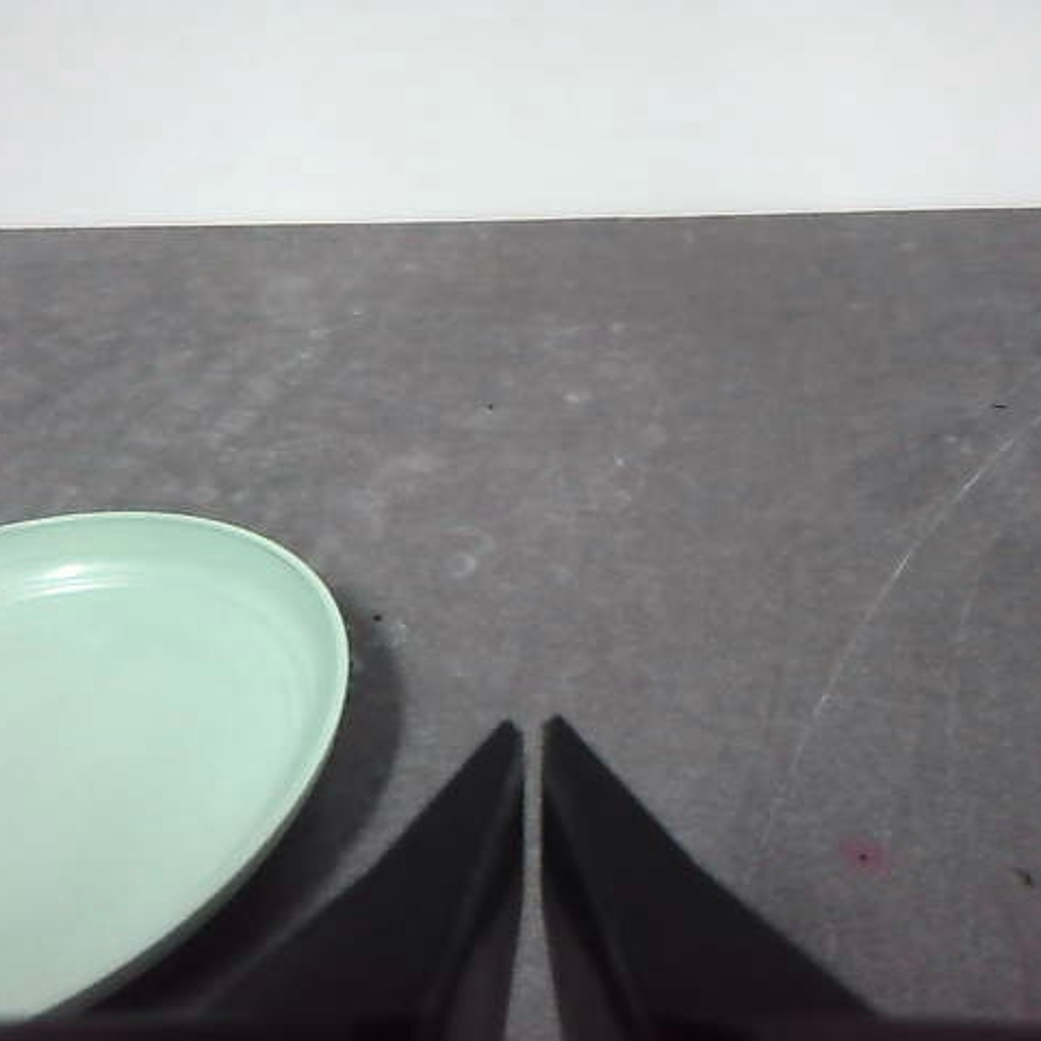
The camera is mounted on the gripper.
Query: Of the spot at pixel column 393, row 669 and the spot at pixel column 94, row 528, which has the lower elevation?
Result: the spot at pixel column 393, row 669
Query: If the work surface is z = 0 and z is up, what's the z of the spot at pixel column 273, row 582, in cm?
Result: about 1.6 cm
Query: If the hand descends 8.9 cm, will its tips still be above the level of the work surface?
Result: yes
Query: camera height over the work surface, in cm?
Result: about 21.2 cm
